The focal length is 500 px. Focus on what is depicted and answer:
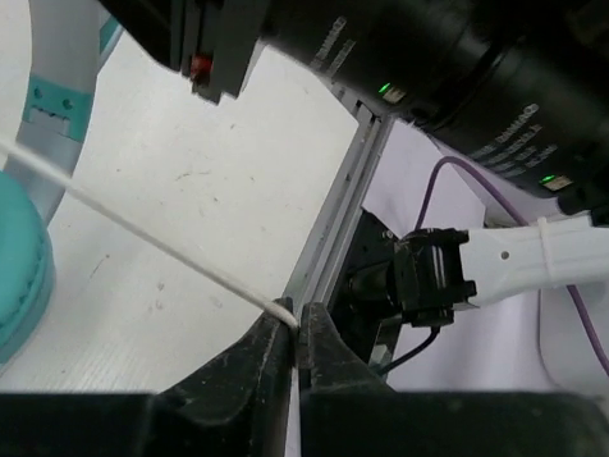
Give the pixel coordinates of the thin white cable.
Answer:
[118,215]

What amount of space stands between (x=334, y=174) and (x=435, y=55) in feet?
1.492

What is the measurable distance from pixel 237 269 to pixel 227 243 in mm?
25

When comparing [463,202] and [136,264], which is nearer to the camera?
[136,264]

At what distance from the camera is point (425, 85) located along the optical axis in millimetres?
142

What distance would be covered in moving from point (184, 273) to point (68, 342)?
0.355 feet

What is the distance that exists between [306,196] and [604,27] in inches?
17.50

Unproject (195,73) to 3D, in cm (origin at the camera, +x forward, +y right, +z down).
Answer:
(17.1, -3.7, -5.2)

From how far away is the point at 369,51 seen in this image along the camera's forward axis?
0.138m

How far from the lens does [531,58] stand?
0.440 ft

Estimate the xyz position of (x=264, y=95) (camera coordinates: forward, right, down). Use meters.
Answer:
(0.551, -0.043, -0.143)

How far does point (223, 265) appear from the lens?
1.499ft

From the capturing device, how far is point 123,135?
1.409 ft

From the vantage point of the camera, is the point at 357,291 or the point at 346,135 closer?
the point at 357,291

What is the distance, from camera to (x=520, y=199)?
75.1 centimetres

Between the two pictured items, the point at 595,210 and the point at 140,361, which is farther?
the point at 140,361

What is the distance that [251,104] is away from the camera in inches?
21.05

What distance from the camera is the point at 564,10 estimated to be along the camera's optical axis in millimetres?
118
